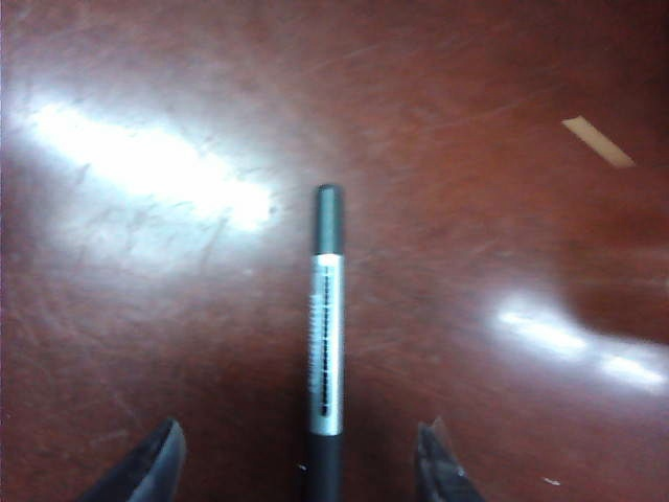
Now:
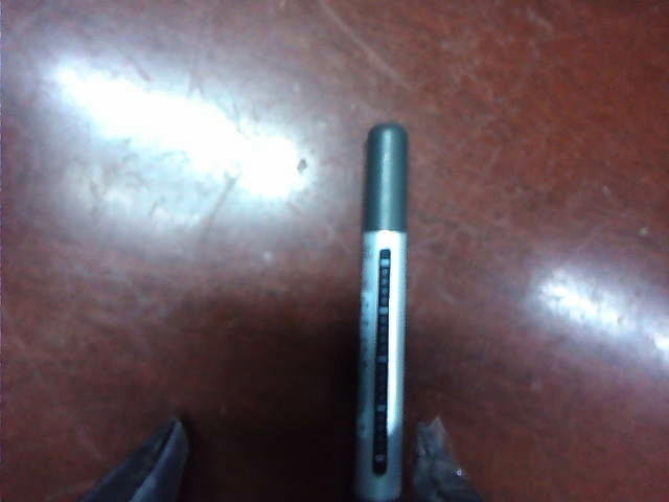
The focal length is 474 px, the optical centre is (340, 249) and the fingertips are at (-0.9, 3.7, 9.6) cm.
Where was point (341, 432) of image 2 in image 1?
[300, 391]
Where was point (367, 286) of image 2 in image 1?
[315, 290]
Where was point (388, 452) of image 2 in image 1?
[332, 402]
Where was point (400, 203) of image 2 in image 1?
[338, 236]
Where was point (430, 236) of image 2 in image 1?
[360, 258]
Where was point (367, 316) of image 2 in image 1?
[315, 310]
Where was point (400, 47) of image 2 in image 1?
[338, 133]
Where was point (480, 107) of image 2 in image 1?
[391, 172]
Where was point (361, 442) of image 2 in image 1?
[312, 395]
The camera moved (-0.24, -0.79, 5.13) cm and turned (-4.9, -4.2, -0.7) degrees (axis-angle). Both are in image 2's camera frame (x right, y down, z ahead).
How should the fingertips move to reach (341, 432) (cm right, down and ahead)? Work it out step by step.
In image 1: (300, 391)
Lens distortion: small
Corrected for the turn = (300, 391) rotated by (4.9, 4.2, 0.7) degrees = (334, 347)
Disparity in y = 347 - 432 = -85 px
Pixels from centre = 347 - 249 = 98 px
Depth = (focal length * move down - pixels from centre * move ahead) / disparity = (474 * (-0.79) - 98 * 5.13) / (-85) = (-374.46 - 502.74) / (-85) = -877.2 / (-85) = 10.3 cm
Right of the camera = (x - centre x) * depth / focal length = (341 - 340) * 10.3 / 474 = 0.0 cm
Down from the camera = (y - centre y) * depth / focal length = (432 - 249) * 10.3 / 474 = 4.0 cm
From the fingertips = (right, down, depth) - fingertips = (0.0, 4.0, 10.3) - (-0.9, 3.7, 9.6) = (0.9, 0.3, 0.7) cm
Between the fingers? maybe
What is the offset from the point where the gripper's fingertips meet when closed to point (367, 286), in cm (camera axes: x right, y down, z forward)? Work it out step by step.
In image 1: (315, 290)
Lens distortion: small
Corrected for the turn = (315, 290) rotated by (4.9, 4.2, 0.7) degrees = (350, 249)
Disparity in y = 249 - 286 = -37 px
Pixels from centre = 249 - 249 = 0 px
Depth = (focal length * move down - pixels from centre * move ahead) / disparity = (474 * (-0.79) - 0 * 5.13) / (-37) = (-374.46 - 0) / (-37) = -374.46 / (-37) = 10.1 cm
Right of the camera = (x - centre x) * depth / focal length = (367 - 340) * 10.1 / 474 = 0.6 cm
Down from the camera = (y - centre y) * depth / focal length = (286 - 249) * 10.1 / 474 = 0.8 cm
From the fingertips = (right, down, depth) - fingertips = (0.6, 0.8, 10.1) - (-0.9, 3.7, 9.6) = (1.5, -2.9, 0.5) cm
Between the fingers? no
